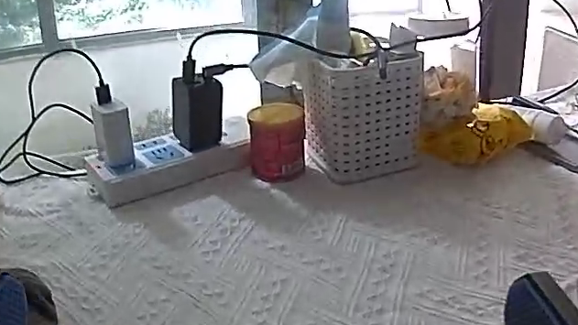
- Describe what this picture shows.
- A surface covered with a white patterned cloth sits by a window and holds a power strip with two chargers plugged in, a red can with a yellow top, a white basket full of items and a crumpled yellow bag.
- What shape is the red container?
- A cylinder
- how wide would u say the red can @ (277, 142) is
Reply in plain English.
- The span of the red can @ (277, 142) from edge to edge is 0.053m.
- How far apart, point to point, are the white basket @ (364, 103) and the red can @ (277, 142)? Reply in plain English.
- Measured in 3D, the distance from the white basket @ (364, 103) to the red can @ (277, 142) is 0.091m.
